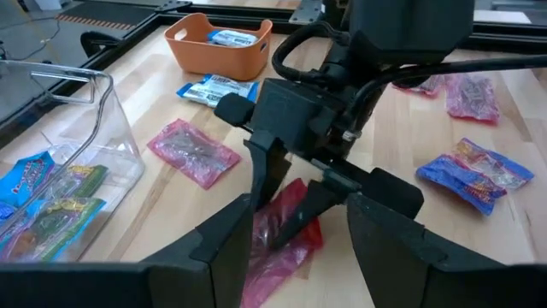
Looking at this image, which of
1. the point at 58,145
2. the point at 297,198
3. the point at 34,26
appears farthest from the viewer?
the point at 34,26

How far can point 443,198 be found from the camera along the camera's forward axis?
10.63 inches

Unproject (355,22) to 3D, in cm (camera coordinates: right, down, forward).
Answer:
(4.3, -7.3, 14.9)

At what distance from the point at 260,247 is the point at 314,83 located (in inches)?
5.76

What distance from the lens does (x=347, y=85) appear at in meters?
0.20

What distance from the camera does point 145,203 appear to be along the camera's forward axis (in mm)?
282

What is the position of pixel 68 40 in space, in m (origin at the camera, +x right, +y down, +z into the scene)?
(-1.943, -1.086, 2.569)

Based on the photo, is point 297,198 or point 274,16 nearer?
point 297,198

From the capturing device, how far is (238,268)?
0.08 m

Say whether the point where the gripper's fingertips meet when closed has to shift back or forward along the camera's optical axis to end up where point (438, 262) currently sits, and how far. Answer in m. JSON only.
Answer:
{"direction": "back", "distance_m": 0.052}

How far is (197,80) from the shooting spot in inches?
17.08

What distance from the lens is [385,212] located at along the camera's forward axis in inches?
3.40

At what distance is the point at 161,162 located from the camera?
31.9cm

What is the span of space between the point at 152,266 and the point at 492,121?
0.42 meters

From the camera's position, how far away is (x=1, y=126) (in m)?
0.35

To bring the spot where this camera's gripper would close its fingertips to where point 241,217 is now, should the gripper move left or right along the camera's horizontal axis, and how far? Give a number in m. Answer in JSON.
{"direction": "left", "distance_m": 0.020}

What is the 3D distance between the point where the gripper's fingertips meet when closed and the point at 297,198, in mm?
158

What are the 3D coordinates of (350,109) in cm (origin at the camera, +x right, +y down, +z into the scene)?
(5.1, -3.2, 18.7)

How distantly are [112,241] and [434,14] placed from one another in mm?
302

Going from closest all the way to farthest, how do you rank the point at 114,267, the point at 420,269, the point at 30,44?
the point at 114,267 < the point at 420,269 < the point at 30,44

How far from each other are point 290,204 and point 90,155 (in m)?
0.25

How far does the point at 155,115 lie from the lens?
37.8 centimetres

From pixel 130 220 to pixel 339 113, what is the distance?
22.4 cm

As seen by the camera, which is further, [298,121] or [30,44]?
[30,44]

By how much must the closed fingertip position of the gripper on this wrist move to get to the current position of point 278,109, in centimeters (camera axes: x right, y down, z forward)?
(-0.9, -5.0, 7.7)

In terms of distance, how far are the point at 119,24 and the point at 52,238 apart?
3.23m

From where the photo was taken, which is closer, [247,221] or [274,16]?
[247,221]
